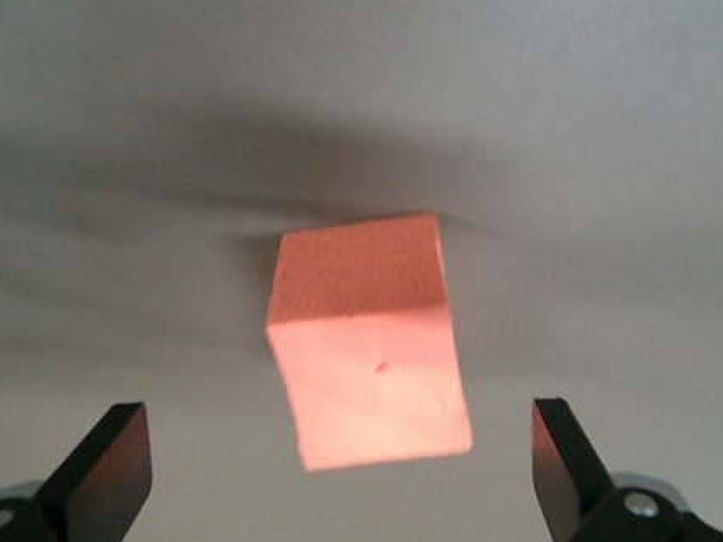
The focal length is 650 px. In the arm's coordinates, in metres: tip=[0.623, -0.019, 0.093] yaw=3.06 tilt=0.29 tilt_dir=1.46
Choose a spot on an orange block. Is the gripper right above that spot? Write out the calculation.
Orange block: at (359, 317)
Spot straight below the gripper: (351, 295)
Offset right in the image ≈ 0.003 m
Offset up in the image ≈ -0.002 m
Image right, in the arm's axes = (cos(yaw), sin(yaw)) = (cos(3.06), sin(3.06)) = (-0.997, 0.082)
Image up, in the arm's axes = (-sin(yaw), cos(yaw)) = (-0.082, -0.997)
Move = offset right × image right + offset up × image up = 0.003 × (-0.997, 0.082) + (-0.002) × (-0.082, -0.997) = (-0.003, 0.002) m
Target = tip + move = (0.623, -0.019) + (-0.003, 0.002) = (0.620, -0.017) m
Distance to move = √((-0.003)² + 0.002²) = 0.004 m
Lined up (within 0.02 m)? 0.004 < 0.02, so yes
